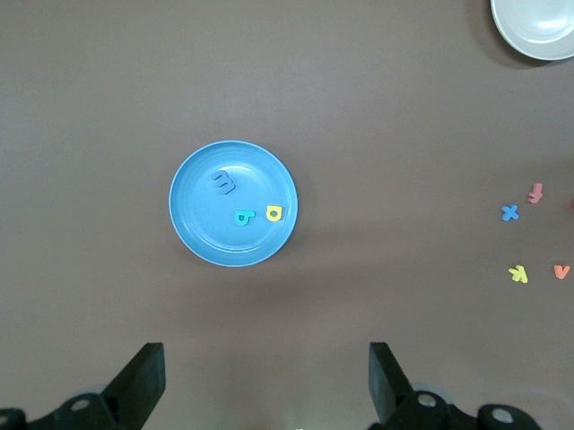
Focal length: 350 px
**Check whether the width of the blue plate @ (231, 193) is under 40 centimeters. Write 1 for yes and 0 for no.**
1

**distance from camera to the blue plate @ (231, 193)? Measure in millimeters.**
552 millimeters

